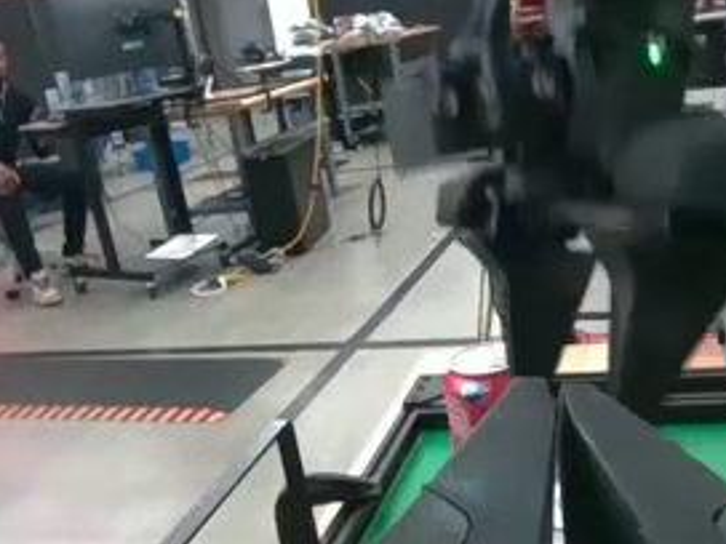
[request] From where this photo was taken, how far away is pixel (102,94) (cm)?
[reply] 410.8 cm
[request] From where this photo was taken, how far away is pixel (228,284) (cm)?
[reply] 438.7 cm
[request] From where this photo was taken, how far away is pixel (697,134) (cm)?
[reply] 23.5 cm
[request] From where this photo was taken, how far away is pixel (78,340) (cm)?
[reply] 399.6 cm
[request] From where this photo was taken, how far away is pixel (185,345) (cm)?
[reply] 367.8 cm
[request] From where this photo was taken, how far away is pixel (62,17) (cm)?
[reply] 392.2 cm
